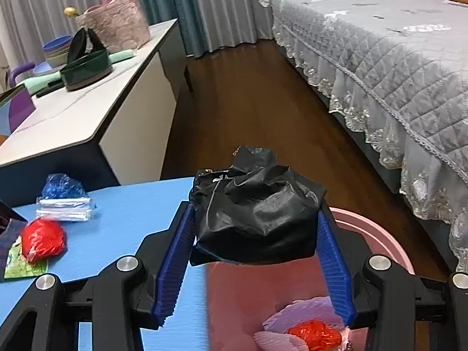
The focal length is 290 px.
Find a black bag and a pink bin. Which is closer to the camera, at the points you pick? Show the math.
Black bag: at (256, 211), depth ≈ 11.1 cm
Pink bin: at (243, 294), depth ≈ 38.1 cm
Depths: 11.1 < 38.1
Closer to the camera: black bag
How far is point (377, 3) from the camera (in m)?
0.807
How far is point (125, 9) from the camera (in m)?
0.797
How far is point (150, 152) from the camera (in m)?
0.625
